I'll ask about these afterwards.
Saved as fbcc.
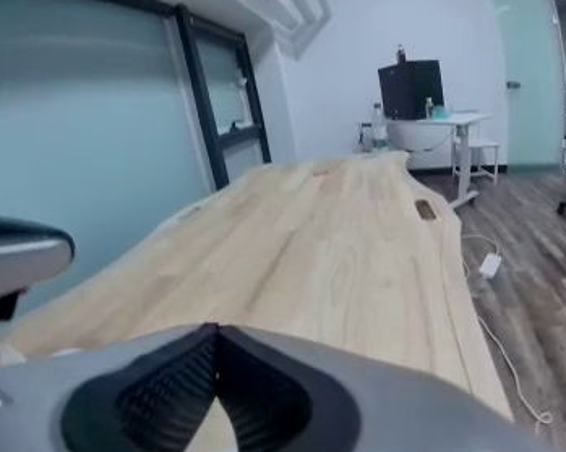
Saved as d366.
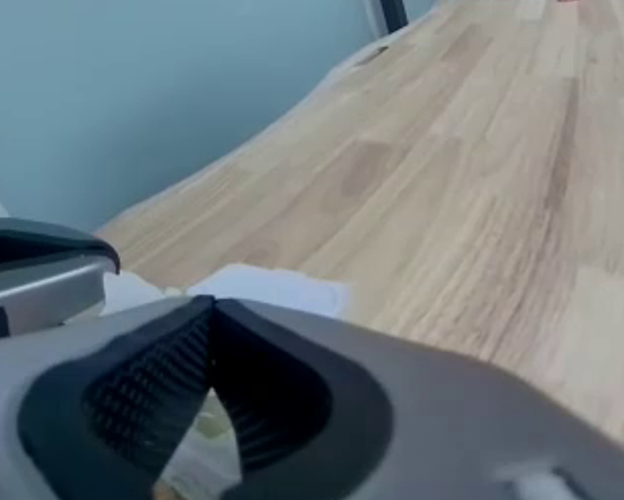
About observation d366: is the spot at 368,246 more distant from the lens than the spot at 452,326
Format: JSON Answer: {"estimate": true}
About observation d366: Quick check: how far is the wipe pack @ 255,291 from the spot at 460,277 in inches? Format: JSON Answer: {"estimate_in": 5.5}
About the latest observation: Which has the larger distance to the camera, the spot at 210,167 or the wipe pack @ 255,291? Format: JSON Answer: {"estimate": "spot at 210,167"}
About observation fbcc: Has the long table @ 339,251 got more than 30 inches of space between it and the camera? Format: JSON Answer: {"estimate": false}
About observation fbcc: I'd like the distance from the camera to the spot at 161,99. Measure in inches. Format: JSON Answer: {"estimate_in": 43.4}
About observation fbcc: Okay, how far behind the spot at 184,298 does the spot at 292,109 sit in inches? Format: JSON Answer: {"estimate_in": 70.8}
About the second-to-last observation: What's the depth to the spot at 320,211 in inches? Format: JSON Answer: {"estimate_in": 25.7}
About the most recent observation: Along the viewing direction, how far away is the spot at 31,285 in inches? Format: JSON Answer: {"estimate_in": 4.2}
